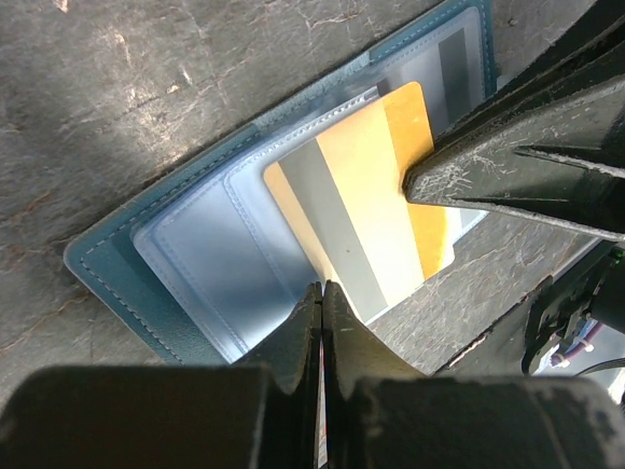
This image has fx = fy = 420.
[request] Say whether the point at x=367, y=239 is located less than 70 mm from the camera that shot this. Write 1 for yes and 0 for no.
[reply] 0
[request] Quick one: depth of the point at x=140, y=293? Report lengths in millimetres.
[reply] 114
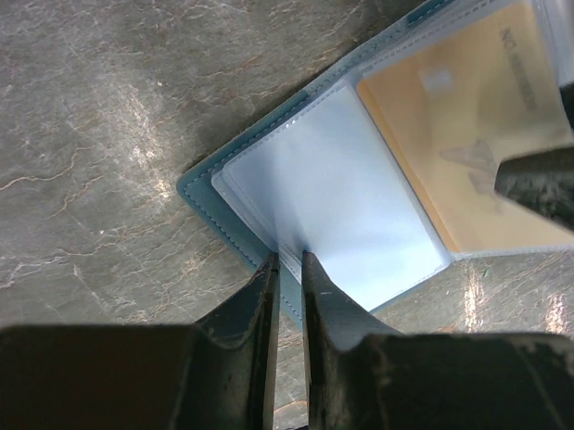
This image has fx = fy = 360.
[request] Say whether the point at x=214, y=82 is located less than 50 mm from the camera that shot this. Write 1 for yes and 0 for no.
[reply] 0
[request] Quick one: depth of the point at x=297, y=247? Report lengths in millimetres.
[reply] 148
